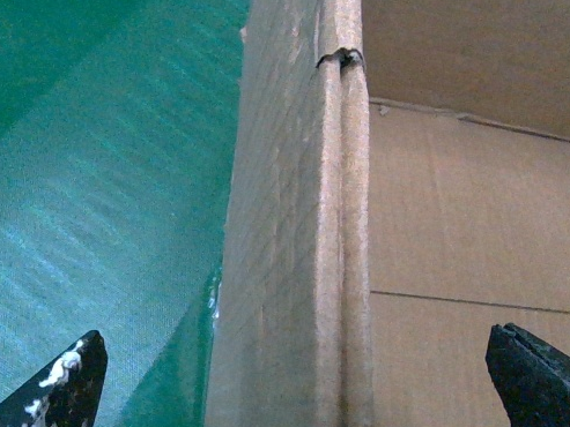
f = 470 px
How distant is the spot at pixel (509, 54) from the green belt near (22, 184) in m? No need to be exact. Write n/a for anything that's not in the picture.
It comes to 0.31 metres.
